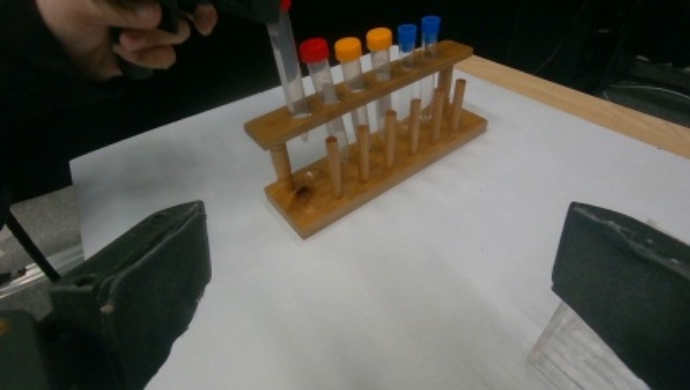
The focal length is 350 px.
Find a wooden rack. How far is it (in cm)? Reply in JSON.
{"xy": [318, 192], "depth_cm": 31.5}
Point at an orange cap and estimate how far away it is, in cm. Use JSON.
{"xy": [349, 44], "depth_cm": 27.8}
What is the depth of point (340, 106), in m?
0.29
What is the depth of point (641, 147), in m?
0.35
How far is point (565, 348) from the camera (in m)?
0.21
